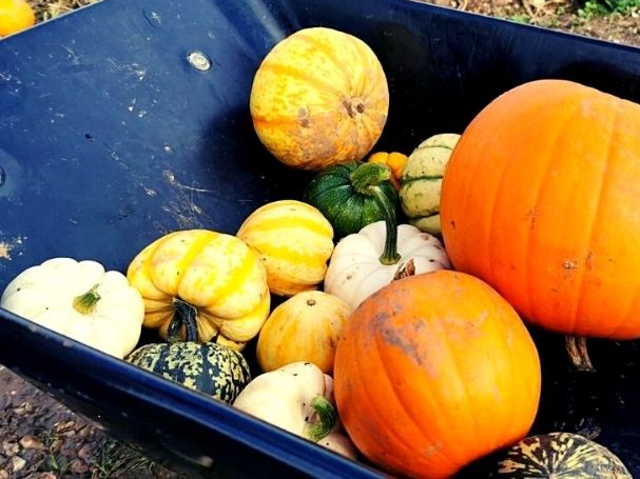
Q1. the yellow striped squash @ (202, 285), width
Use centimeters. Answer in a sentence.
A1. I'd estimate 12.3 cm.

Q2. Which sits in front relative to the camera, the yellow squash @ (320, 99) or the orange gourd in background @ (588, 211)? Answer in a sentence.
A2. I'd say the orange gourd in background.

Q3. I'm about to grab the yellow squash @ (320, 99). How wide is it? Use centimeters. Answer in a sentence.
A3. It's about 13.3 cm across.

